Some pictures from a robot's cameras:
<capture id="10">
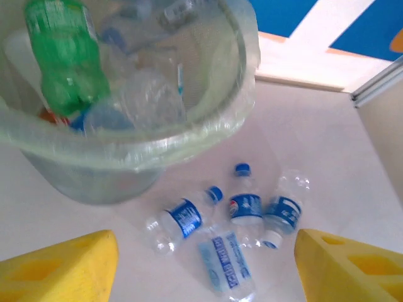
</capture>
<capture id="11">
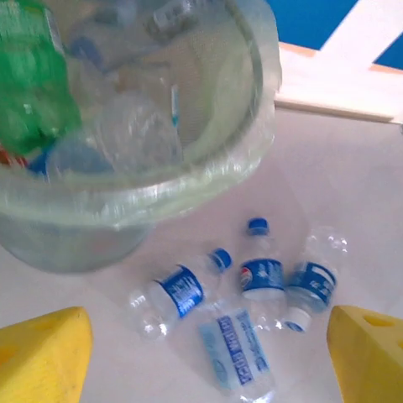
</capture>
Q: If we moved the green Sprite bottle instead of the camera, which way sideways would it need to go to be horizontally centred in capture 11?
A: Right
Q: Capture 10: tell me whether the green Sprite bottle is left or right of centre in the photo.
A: Left
